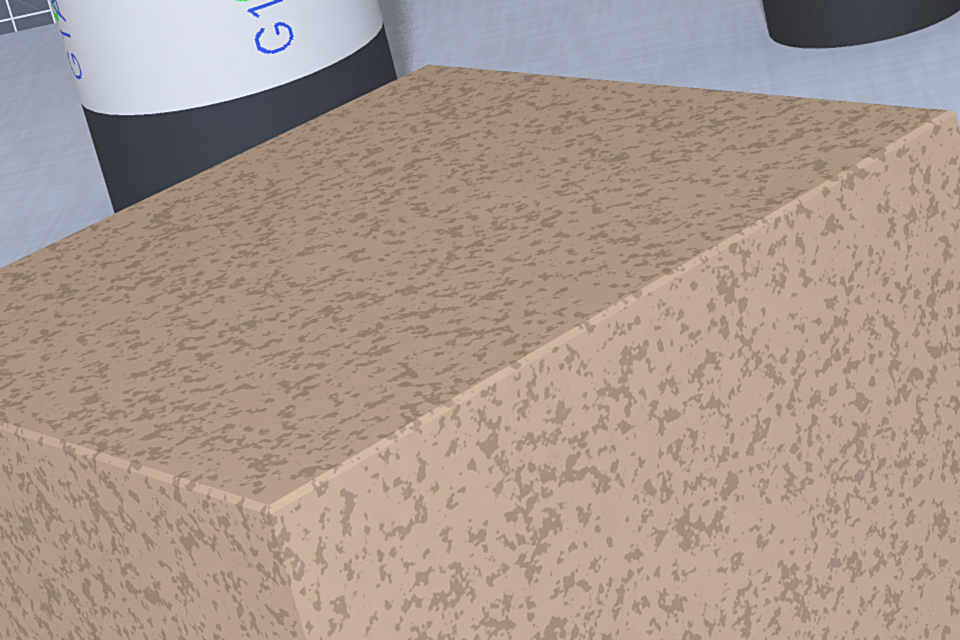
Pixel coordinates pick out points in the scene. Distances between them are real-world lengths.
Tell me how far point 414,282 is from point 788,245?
5.4cm

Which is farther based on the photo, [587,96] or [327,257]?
[587,96]

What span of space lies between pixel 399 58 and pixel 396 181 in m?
0.42

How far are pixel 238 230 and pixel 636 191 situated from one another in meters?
0.07

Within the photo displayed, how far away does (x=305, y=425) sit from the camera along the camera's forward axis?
32.8cm

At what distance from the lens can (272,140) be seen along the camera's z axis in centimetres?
45.3

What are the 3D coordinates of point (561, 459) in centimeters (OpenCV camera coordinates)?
(1.1, 1.9, 33.9)

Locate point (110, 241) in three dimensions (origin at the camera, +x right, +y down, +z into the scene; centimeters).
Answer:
(-6.1, -1.3, 42.0)

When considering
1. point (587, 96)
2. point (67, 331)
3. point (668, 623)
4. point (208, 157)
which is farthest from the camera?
point (208, 157)

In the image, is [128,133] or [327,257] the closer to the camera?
[327,257]

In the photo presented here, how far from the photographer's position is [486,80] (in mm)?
456

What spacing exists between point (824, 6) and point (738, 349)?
0.38m

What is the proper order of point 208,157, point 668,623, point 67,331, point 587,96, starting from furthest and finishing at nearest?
point 208,157
point 587,96
point 67,331
point 668,623

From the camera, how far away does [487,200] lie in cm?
39.5

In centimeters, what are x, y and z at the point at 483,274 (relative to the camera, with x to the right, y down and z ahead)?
(0.1, -0.7, 36.5)

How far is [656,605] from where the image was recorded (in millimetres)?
355

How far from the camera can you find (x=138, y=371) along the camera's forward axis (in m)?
0.36

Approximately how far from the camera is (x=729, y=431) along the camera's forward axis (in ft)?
1.18

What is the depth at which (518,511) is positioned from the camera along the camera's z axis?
33.5 centimetres

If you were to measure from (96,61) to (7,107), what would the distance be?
21.4 cm

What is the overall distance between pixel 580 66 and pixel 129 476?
0.46 metres

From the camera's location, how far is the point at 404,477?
12.63 inches
